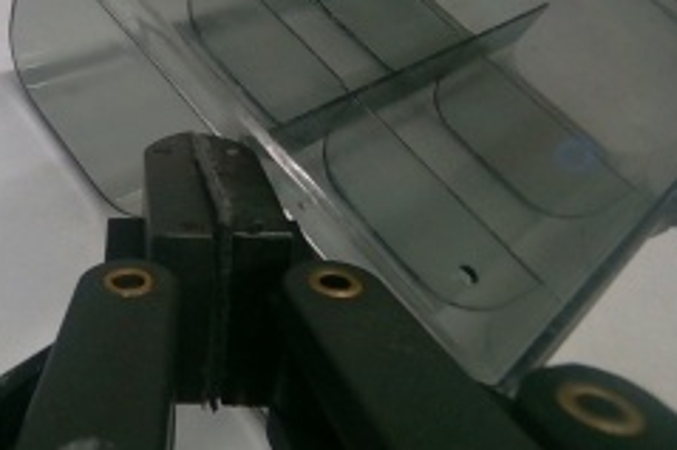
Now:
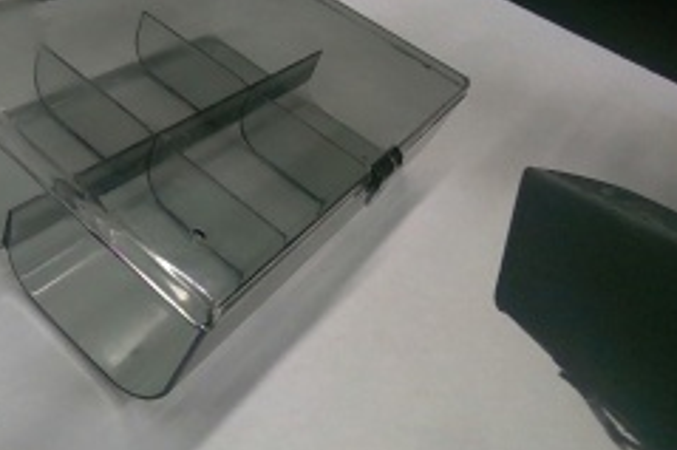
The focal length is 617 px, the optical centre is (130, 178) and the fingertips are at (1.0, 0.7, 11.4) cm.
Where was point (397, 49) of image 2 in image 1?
[674, 18]
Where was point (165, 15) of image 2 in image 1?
out of view
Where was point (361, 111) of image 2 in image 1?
[573, 90]
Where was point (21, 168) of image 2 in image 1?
[186, 106]
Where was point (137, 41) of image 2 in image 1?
out of view
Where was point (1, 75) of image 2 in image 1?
out of view
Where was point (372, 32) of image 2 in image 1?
out of view
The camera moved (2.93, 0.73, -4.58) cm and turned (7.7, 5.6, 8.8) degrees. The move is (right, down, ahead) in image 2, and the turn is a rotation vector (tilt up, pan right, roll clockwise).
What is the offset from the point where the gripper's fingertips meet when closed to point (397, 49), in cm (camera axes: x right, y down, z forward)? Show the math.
Same point in image 1: (674, 18)
Lens distortion: small
Corrected for the turn = (674, 18) rotated by (-7.7, -5.6, -8.8) degrees = (540, 44)
Parallax in x = 540 - 397 = 143 px
Pixels from centre = 540 - 130 = 410 px
Depth = (focal length × move right - pixels from centre × move ahead) / parallax = (617 × 2.93 - 410 × (-4.58)) / 143 = (1807.81 - (-1877.8)) / 143 = 3685.61 / 143 = 25.8 cm
Right of the camera = (x - centre x) × depth / focal length = (397 - 130) × 25.8 / 617 = 11.2 cm
Down from the camera = (y - centre y) × depth / focal length = (49 - 178) × 25.8 / 617 = -5.4 cm
From the fingertips = (right, down, depth) - fingertips = (11.2, -5.4, 25.8) - (1.0, 0.7, 11.4) = (10.2, -6.1, 14.4) cm
Between the fingers? no
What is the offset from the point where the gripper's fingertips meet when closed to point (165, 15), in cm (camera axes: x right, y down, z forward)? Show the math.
Same point in image 1: out of view, so can't triangulate
Depth by eye ≈ 28.0 cm
Right of the camera = (x - centre x) × depth / focal length = (165 - 130) × 28.0 / 617 = 1.6 cm
Down from the camera = (y - centre y) × depth / focal length = (15 - 178) × 28.0 / 617 = -7.4 cm
From the fingertips = (right, down, depth) - fingertips = (1.6, -7.4, 28.0) - (1.0, 0.7, 11.4) = (0.6, -8.1, 16.6) cm
Between the fingers? no
